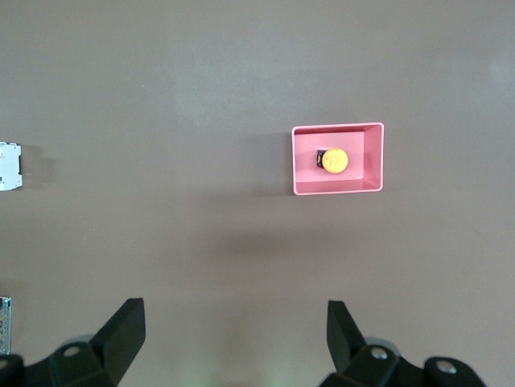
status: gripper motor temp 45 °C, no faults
Q1. I'm the arm. In my wrist camera, how far is the pink bin at (376,161) above or below where I'm pointing, in centimetres?
A1. 7.3 cm up

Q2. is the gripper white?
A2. No, it's black.

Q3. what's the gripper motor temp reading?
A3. The gripper motor is at 45 °C.

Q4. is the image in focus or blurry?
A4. Mostly in focus.

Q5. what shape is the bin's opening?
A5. Rectangular.

Q6. how much further forward from the fingertips to the pink bin at (376,161)
Report lengths in centimetres.
A6. 35.5 cm

Q7. Horizontal alignment with the pink bin at (376,161) requires moving which way, left or right?
A7. Right

